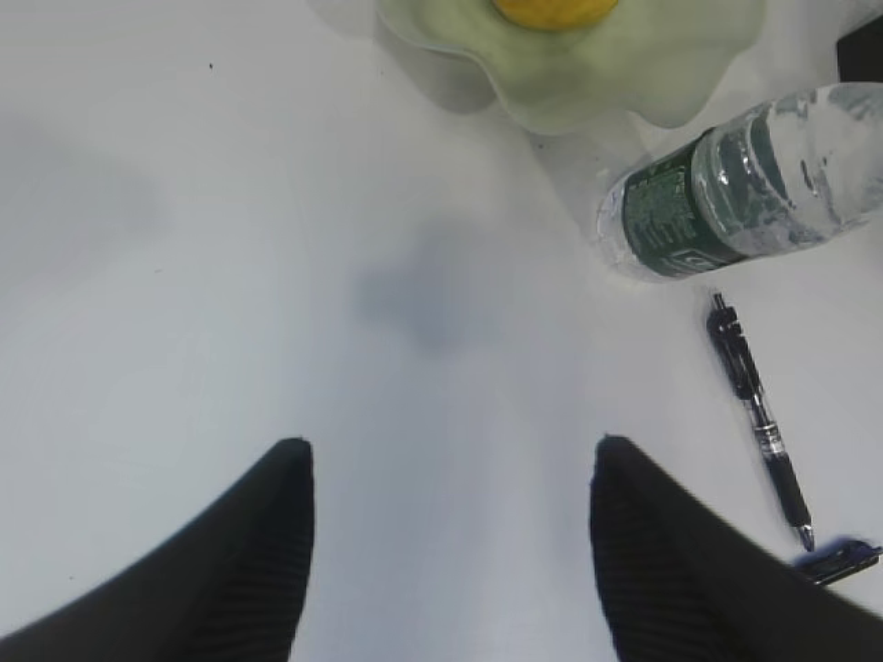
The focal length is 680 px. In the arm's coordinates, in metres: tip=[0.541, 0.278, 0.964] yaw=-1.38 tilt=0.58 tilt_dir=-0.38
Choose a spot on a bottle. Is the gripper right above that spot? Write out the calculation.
Bottle: pixel (774, 182)
Where the gripper would land: (306, 426)
Offset right in the image ~ 0.155 m
Offset up in the image ~ 0.094 m
Image right, in the arm's axes = (cos(yaw), sin(yaw)) = (cos(-1.38), sin(-1.38)) = (0.190, -0.982)
Image up, in the arm's axes = (-sin(yaw), cos(yaw)) = (0.982, 0.190)
Move = offset right * image right + offset up * image up = 0.155 * (0.190, -0.982) + 0.094 * (0.982, 0.190) = (0.122, -0.134) m
New position = tip + move = (0.541, 0.278) + (0.122, -0.134) = (0.663, 0.144) m
Distance to move = sqrt(0.122**2 + (-0.134)**2) = 0.181 m
Lined up (within 0.02 m)? 0.181 >= 0.02, so no
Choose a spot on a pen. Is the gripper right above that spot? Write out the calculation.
Pen: pixel (725, 330)
Where the gripper would land: (306, 426)
Offset right in the image ~ 0.220 m
Offset up in the image ~ 0.049 m
Image right, in the arm's axes = (cos(yaw), sin(yaw)) = (cos(-1.38), sin(-1.38)) = (0.190, -0.982)
Image up, in the arm's axes = (-sin(yaw), cos(yaw)) = (0.982, 0.190)
Move = offset right * image right + offset up * image up = 0.220 * (0.190, -0.982) + 0.049 * (0.982, 0.190) = (0.090, -0.207) m
New position = tip + move = (0.541, 0.278) + (0.090, -0.207) = (0.631, 0.071) m
Distance to move = sqrt(0.090**2 + (-0.207)**2) = 0.226 m
Lined up (within 0.02 m)? 0.226 >= 0.02, so no
